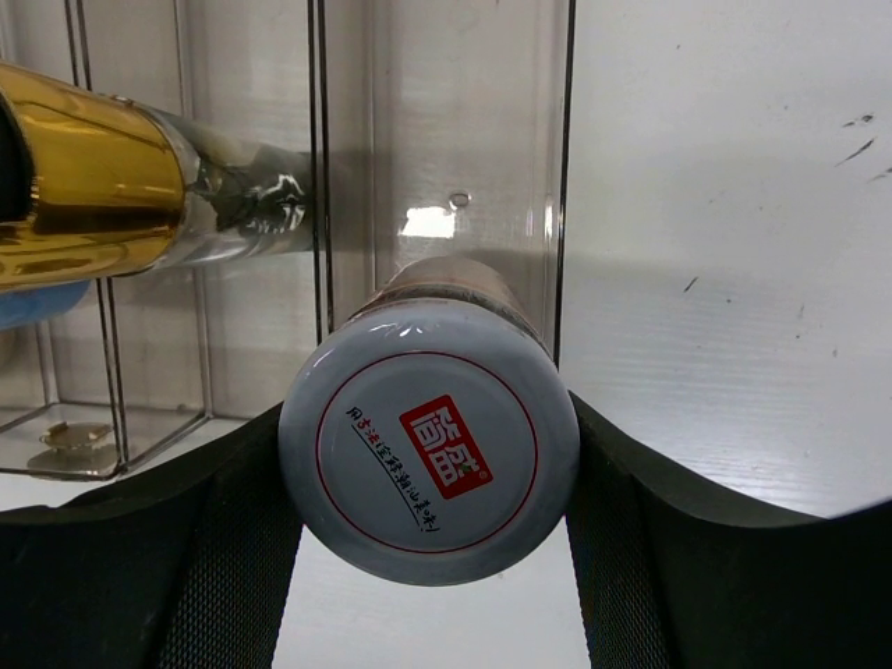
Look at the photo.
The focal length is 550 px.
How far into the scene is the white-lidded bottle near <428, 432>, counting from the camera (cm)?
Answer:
10.7 centimetres.
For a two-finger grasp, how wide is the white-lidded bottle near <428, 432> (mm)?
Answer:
61 millimetres.
